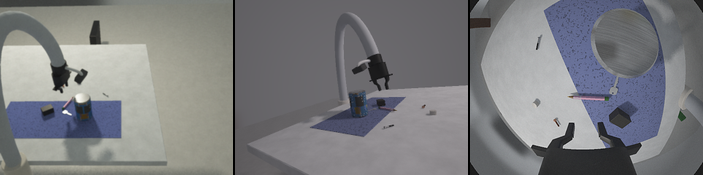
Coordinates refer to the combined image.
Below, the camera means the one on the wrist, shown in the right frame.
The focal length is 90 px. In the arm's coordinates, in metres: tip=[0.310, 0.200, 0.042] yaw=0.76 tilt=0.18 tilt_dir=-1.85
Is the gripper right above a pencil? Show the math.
Pencil: at (589, 97)
Where the gripper would land: (590, 99)
Gap right in the picture ≈ -0.002 m
Gap up in the picture ≈ 0.003 m
Picture right, in the arm's axes = (cos(yaw), sin(yaw)) = (cos(0.76), sin(0.76)) = (0.725, 0.689)
Picture up, in the arm's axes = (-sin(yaw), cos(yaw)) = (-0.689, 0.725)
Move = gap right × picture right + gap up × picture up = -0.002 × (0.725, 0.689) + 0.003 × (-0.689, 0.725) = (-0.004, 0.001) m
Target = tip + move = (0.310, 0.200) + (-0.004, 0.001) = (0.306, 0.201) m
Length of the move = √((-0.004)² + 0.001²) = 0.004 m
Lined up (within 0.02 m)? 0.004 < 0.02, so yes
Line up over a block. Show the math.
Block: at (619, 118)
Where the gripper would land: (590, 99)
Gap right in the picture ≈ 0.075 m
Gap up in the picture ≈ -0.041 m
Picture right, in the arm's axes = (cos(yaw), sin(yaw)) = (cos(0.76), sin(0.76)) = (0.725, 0.689)
Picture up, in the arm's axes = (-sin(yaw), cos(yaw)) = (-0.689, 0.725)
Move = gap right × picture right + gap up × picture up = 0.075 × (0.725, 0.689) + (-0.041) × (-0.689, 0.725) = (0.083, 0.022) m
Target = tip + move = (0.310, 0.200) + (0.083, 0.022) = (0.393, 0.222) m
Length of the move = √(0.083² + 0.022²) = 0.086 m
Lined up before moving (within 0.02 m)? 0.086 ≥ 0.02, so no
